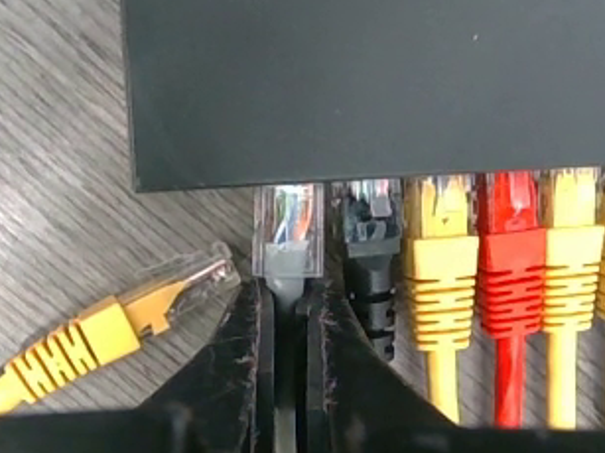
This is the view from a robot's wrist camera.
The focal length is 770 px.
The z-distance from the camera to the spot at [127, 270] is 14.7cm.
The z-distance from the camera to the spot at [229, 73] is 12.4cm.
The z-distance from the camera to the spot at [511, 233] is 14.8cm.
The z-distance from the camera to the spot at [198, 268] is 14.4cm.
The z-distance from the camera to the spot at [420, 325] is 14.8cm.
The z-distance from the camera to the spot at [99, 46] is 14.3cm.
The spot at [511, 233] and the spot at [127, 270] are 7.4cm apart.
